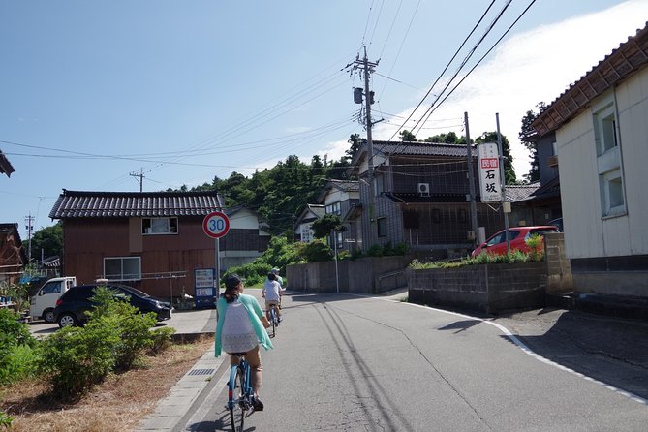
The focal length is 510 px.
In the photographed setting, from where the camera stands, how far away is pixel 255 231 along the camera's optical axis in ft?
199

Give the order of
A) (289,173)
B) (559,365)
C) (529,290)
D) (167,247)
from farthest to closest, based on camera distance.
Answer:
1. (289,173)
2. (167,247)
3. (529,290)
4. (559,365)

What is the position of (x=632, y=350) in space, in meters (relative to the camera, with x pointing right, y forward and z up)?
(5.01, 8.31, -2.18)

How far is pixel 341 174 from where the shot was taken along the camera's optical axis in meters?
63.7

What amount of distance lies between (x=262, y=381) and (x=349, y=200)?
3440 cm

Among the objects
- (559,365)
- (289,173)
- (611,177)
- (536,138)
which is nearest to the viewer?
(559,365)

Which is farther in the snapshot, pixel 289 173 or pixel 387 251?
pixel 289 173

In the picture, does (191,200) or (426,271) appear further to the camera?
(191,200)

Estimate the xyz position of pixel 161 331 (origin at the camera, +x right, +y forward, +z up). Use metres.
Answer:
(-3.13, 9.85, -2.23)

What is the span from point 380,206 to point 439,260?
6561 millimetres

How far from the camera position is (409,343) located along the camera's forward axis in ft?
33.3

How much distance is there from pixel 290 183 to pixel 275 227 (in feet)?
22.5

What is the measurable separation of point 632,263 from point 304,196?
53.4m

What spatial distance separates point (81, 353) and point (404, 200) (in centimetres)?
2406

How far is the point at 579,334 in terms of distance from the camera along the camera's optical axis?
32.5 feet

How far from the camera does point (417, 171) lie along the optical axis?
1262 inches

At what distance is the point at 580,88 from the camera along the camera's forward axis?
11.9m

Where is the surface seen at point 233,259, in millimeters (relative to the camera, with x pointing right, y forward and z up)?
(-10501, 59719, -5025)

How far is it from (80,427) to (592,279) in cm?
1134

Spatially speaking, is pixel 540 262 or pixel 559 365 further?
pixel 540 262

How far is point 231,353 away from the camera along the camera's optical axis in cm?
574

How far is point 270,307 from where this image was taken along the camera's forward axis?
528 inches

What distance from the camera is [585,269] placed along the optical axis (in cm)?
1255
